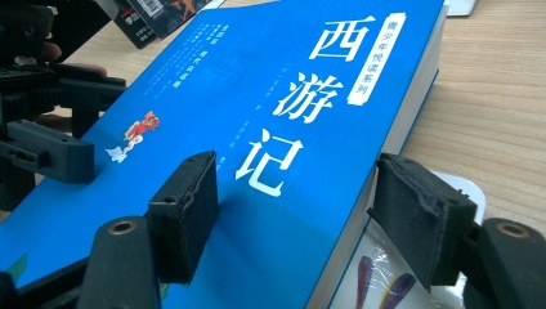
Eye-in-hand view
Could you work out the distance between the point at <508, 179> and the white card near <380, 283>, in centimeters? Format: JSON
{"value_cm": 7}

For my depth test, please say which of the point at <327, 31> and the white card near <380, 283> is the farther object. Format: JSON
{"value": "point at <327, 31>"}

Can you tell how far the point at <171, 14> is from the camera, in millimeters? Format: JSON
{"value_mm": 336}

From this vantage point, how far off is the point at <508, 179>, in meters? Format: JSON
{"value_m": 0.11}

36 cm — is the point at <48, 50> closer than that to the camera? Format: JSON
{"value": true}

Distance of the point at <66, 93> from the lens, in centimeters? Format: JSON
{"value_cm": 19}

